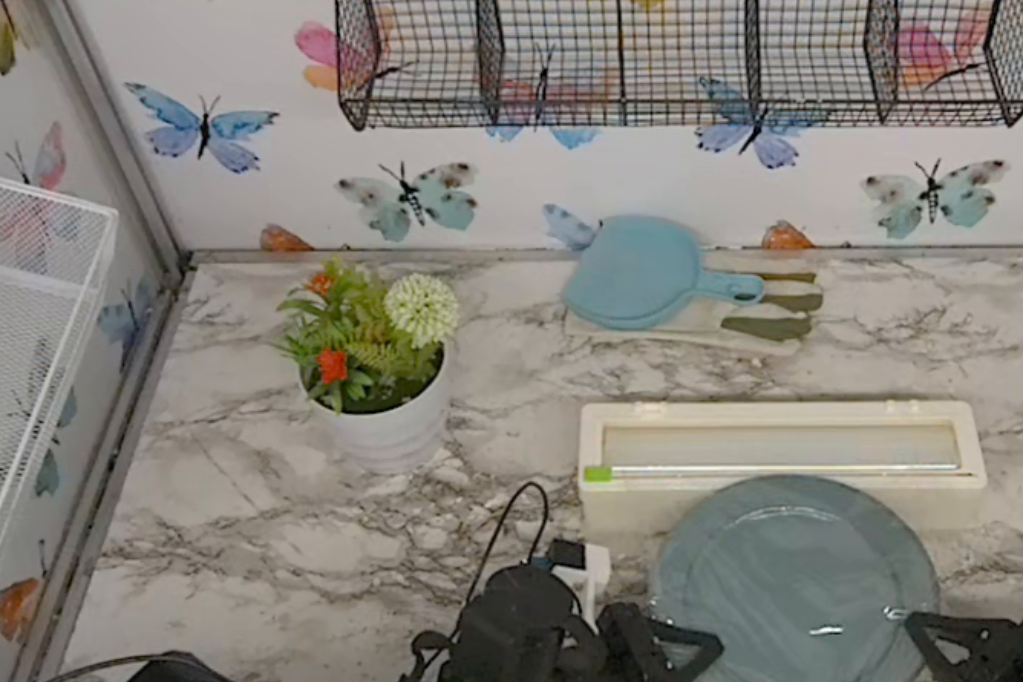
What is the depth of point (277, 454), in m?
1.080
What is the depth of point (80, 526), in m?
1.082
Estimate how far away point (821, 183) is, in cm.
121.6
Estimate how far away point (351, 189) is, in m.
1.210
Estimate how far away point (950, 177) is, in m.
1.202
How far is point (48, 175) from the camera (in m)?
1.057
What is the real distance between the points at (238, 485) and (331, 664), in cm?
20.7
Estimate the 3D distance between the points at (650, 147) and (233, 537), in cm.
54.5
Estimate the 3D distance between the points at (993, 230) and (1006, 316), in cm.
11.8
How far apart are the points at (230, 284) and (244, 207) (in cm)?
8.2
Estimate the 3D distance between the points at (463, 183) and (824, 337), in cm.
41.0
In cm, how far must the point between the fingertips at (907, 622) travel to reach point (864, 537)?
8.2
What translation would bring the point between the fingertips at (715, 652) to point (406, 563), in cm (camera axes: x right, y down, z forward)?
-26.2, -4.4, 13.4
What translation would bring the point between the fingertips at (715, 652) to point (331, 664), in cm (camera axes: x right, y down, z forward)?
-31.1, 3.0, 7.9
